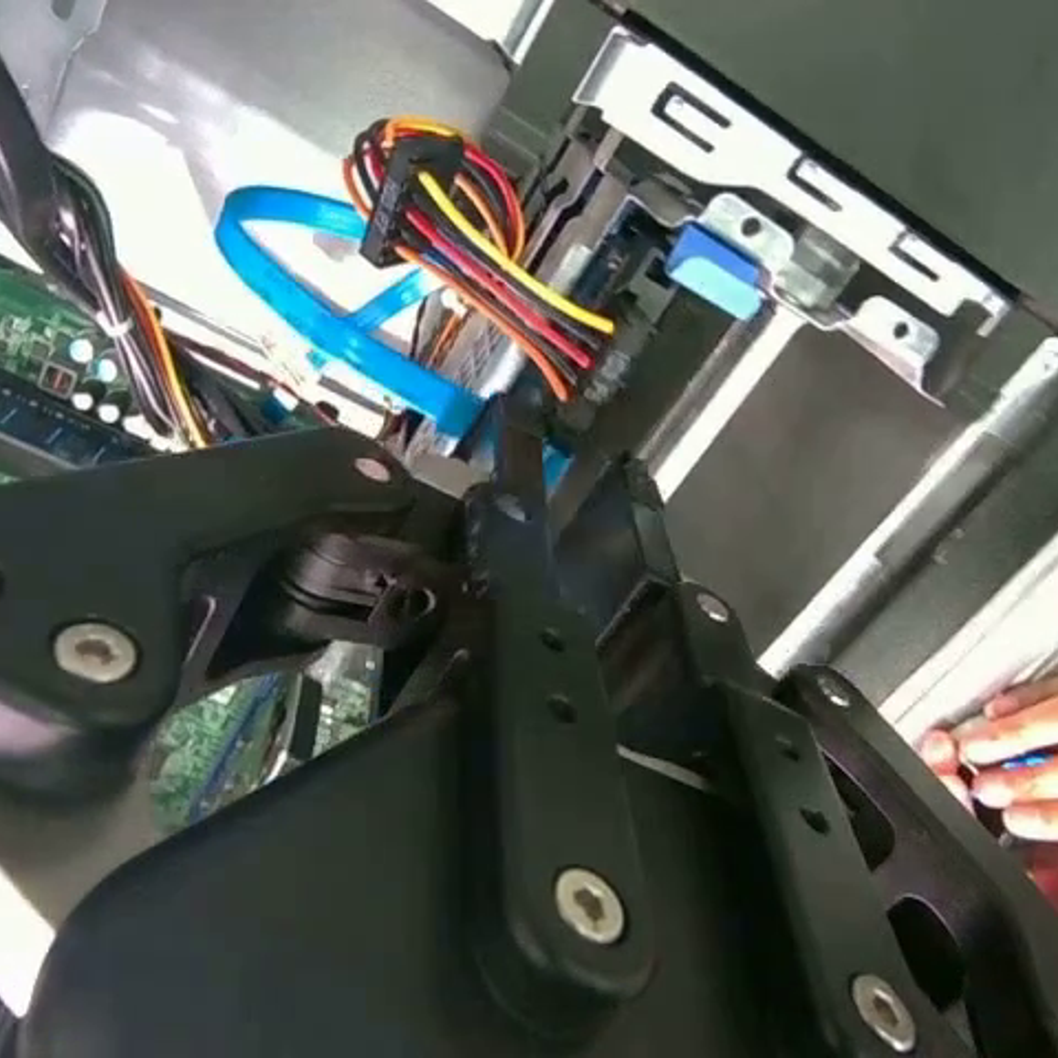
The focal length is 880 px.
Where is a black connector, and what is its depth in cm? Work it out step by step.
Pixel: (435, 155)
Edges: (374, 262), (436, 138)
Size in the image = sqrt((436 - 374)^2 + (262 - 138)^2) = 139 px
True size ≈ 2.5 cm
Distance from the camera = focal length * true size / size in the image = 880 * 2.5 / 139 = 15.8 cm
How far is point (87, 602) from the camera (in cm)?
7.4
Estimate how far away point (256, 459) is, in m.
0.104
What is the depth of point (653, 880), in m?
0.079
